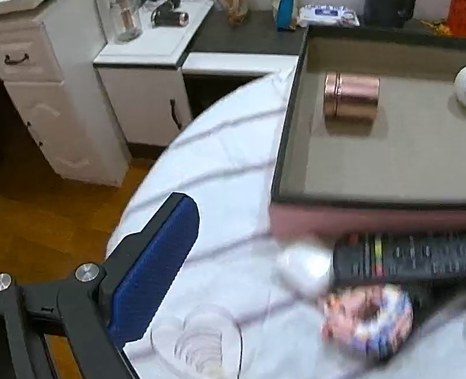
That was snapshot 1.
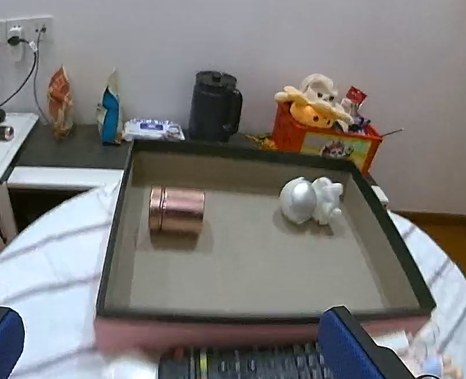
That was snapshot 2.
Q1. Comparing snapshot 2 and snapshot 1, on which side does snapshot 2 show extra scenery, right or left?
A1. Right.

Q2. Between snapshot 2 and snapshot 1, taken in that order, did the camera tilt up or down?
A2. Down.

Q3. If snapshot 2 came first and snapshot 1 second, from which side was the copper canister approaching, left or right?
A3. Left.

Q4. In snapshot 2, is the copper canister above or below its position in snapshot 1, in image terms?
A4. Below.

